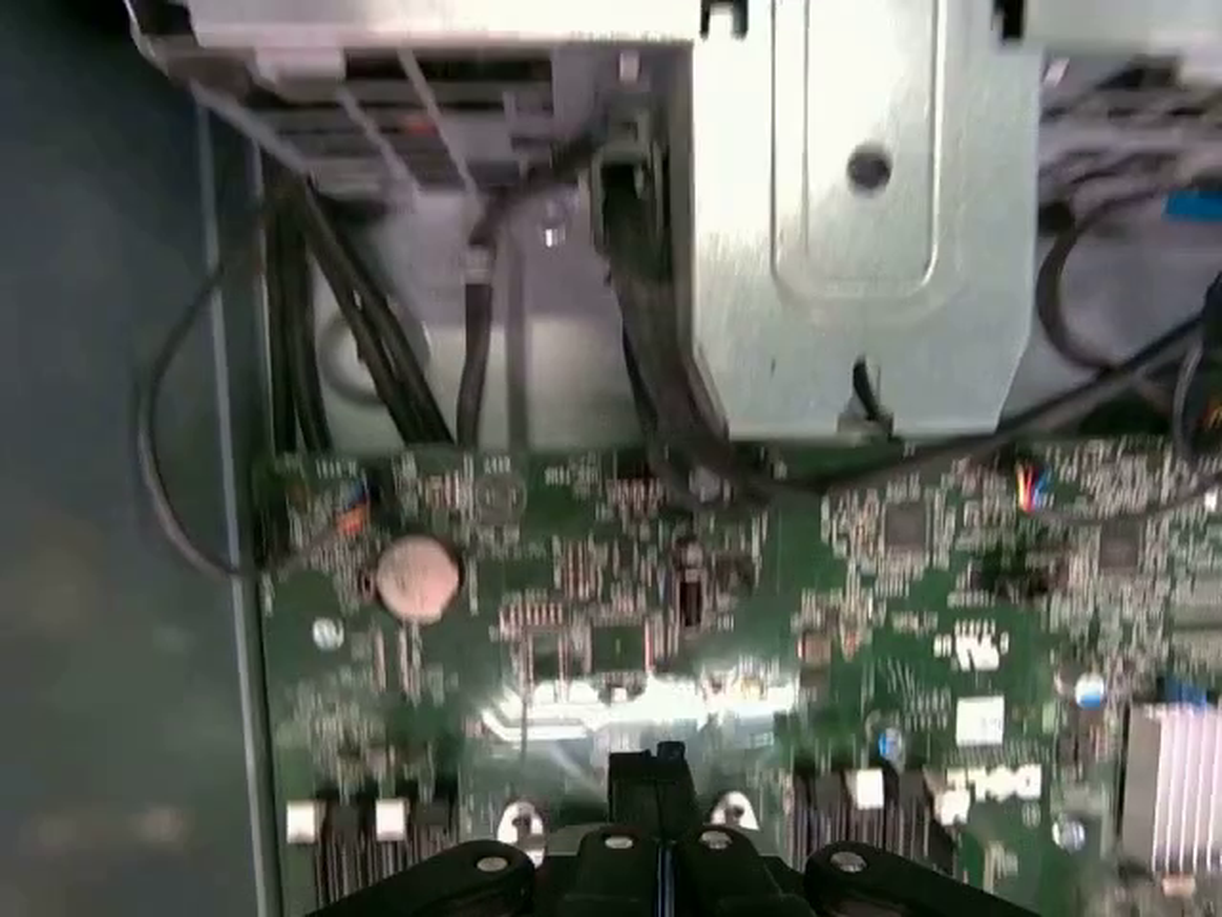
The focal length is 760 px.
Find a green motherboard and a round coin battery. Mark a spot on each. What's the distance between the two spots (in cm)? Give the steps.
Green motherboard: at (575, 574), depth ~ 19.0 cm
Round coin battery: at (419, 574), depth ~ 18.2 cm
Gap across the image ~ 3.7 cm
Depth gap = 19.0 - 18.2 = 0.8 cm
Distance = sqrt(gap across the image**2 + depth gap**2) = sqrt(3.7**2 + 0.8**2) = 3.8 cm
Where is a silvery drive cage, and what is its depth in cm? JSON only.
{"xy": [860, 211], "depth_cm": 10.2}
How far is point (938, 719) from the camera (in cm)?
19.9
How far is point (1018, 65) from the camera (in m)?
0.102
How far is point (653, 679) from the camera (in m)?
0.194
